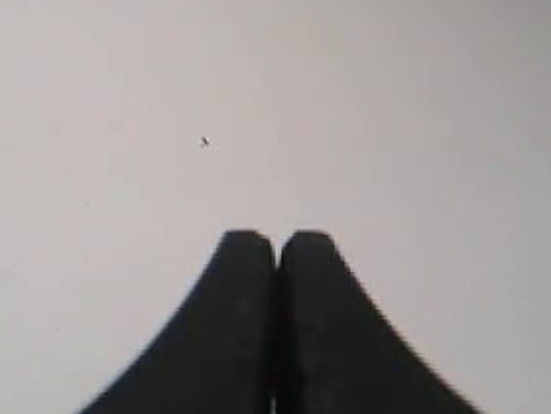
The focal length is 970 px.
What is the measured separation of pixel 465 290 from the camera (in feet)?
1.239

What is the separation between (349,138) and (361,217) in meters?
0.052

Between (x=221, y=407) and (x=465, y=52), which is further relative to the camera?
(x=465, y=52)

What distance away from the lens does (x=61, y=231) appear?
38.3 cm

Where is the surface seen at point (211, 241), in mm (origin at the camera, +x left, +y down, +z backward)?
(25, 13, -386)

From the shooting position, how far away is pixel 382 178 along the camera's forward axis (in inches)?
16.63

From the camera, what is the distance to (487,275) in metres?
0.385

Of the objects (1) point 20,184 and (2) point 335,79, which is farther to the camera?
(2) point 335,79

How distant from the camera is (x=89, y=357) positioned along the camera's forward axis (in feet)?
1.114

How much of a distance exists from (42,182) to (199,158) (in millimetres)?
67

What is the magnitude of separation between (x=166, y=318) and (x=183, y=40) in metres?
0.186

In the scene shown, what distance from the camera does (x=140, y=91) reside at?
0.457 metres

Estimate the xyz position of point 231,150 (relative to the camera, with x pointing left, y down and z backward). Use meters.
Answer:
(0.020, -0.025, -0.428)

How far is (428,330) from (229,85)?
0.540ft

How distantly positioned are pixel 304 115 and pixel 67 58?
122 mm

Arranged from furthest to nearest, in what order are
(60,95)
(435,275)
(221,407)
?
(60,95) > (435,275) > (221,407)

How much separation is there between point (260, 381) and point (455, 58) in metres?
0.432

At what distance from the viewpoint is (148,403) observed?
3.10 inches

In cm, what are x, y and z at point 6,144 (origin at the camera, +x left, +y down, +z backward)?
(11.6, -2.7, -41.9)

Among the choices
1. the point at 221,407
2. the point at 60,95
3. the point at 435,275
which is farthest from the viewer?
the point at 60,95

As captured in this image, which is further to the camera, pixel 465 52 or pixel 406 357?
pixel 465 52

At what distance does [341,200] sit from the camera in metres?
0.410

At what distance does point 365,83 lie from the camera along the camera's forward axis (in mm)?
474
